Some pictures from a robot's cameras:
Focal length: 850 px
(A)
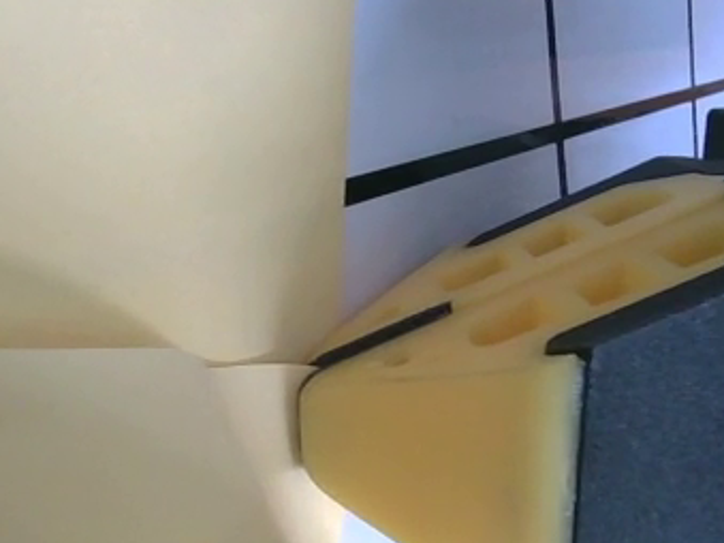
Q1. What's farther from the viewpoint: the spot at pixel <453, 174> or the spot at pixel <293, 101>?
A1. The spot at pixel <453, 174>.

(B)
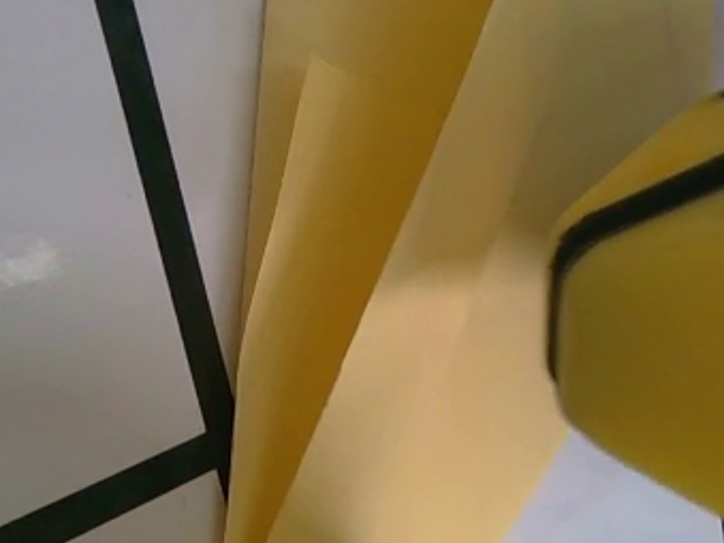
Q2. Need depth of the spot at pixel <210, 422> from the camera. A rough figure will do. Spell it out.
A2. Eighty-five millimetres.

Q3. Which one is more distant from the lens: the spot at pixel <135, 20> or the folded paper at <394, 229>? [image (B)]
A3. The folded paper at <394, 229>.

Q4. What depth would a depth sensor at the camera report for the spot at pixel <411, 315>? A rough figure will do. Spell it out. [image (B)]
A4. One hundred five millimetres.

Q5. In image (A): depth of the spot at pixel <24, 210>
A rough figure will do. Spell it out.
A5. Eighty-three millimetres.

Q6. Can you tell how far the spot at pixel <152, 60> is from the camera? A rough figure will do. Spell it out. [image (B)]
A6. Eighty-two millimetres.

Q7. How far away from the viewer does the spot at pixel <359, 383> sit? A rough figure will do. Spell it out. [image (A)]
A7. One hundred six millimetres.

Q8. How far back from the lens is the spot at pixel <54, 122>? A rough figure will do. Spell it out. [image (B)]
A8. Seventy-five millimetres.

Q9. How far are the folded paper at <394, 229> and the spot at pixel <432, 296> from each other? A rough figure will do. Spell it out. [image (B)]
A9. Ten millimetres.

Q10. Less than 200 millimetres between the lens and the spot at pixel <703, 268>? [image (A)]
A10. Yes.

